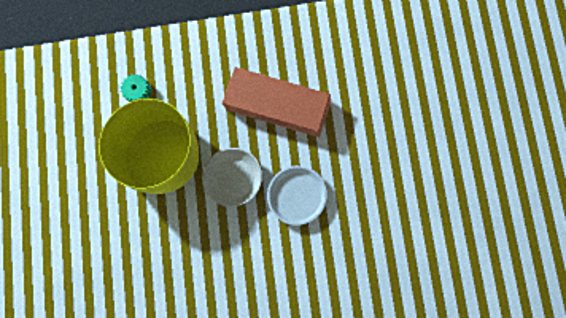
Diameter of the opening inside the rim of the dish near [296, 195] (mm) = 78
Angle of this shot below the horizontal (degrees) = 77
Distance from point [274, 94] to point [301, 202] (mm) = 157
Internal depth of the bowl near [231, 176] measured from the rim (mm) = 17
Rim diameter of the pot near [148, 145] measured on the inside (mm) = 121
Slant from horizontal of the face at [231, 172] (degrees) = 0
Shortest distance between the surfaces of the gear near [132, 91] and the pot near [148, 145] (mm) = 29
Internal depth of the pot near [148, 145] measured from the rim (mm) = 88
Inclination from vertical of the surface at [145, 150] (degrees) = 90
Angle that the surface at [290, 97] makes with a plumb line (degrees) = 90
